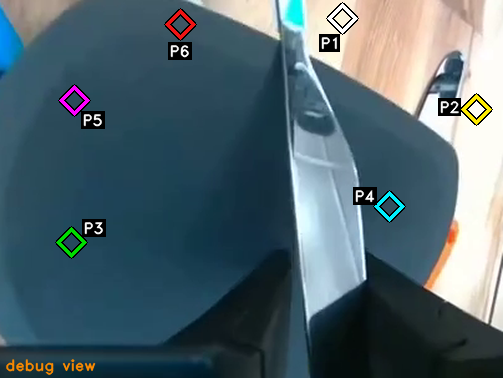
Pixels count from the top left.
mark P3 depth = 0.093 m
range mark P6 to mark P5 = 0.026 m
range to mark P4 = 0.111 m
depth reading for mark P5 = 0.083 m
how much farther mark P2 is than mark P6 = 0.113 m
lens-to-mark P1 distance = 0.153 m
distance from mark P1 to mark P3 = 0.123 m
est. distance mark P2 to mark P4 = 0.123 m
